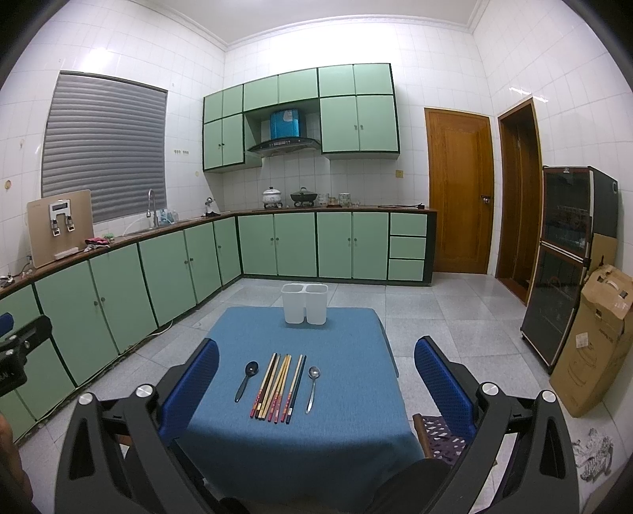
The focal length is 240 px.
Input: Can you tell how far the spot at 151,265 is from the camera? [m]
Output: approx. 1.52 m
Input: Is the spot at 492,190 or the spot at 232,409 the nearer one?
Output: the spot at 232,409
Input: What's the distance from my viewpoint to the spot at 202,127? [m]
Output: approx. 2.52 m
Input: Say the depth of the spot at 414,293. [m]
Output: approx. 2.24 m
